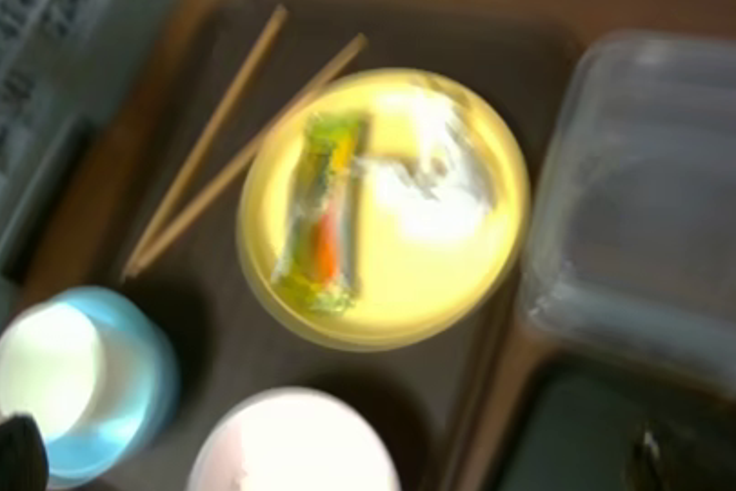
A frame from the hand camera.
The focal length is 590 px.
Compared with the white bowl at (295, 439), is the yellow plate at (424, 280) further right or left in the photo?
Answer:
Right
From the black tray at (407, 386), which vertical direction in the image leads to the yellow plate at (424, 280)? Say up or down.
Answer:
Up
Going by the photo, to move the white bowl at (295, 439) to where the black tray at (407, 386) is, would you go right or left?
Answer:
Right
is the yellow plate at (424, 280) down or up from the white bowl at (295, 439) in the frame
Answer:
Up
